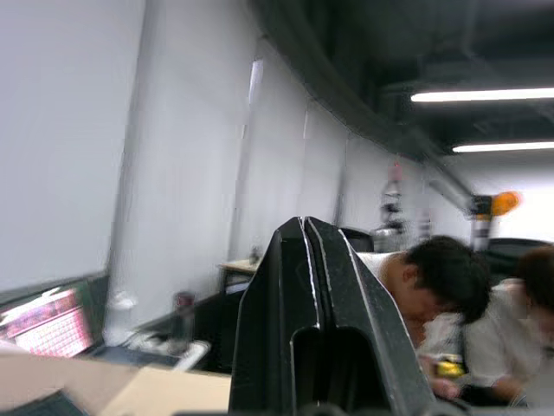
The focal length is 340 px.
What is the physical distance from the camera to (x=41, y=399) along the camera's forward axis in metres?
0.48

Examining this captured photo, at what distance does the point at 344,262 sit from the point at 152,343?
1260 millimetres

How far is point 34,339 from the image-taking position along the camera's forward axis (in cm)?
84.0

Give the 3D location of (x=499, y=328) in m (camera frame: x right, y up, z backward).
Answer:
(0.642, -0.352, -0.966)

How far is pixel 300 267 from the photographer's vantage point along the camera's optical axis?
0.237ft

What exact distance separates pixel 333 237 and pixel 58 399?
59.1 cm

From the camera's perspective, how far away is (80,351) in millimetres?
988

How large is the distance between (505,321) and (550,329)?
0.11 metres

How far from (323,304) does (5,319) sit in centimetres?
98.4

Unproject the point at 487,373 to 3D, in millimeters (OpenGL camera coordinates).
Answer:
(608, -479, -966)

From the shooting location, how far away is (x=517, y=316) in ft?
3.12

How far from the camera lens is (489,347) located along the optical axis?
3.180 ft

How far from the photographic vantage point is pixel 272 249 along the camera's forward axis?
0.08m

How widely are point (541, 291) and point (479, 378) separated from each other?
0.31 metres

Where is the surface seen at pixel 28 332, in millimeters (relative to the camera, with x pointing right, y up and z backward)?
(-612, -310, -827)

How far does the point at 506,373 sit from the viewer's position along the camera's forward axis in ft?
3.14

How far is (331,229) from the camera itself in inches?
3.33
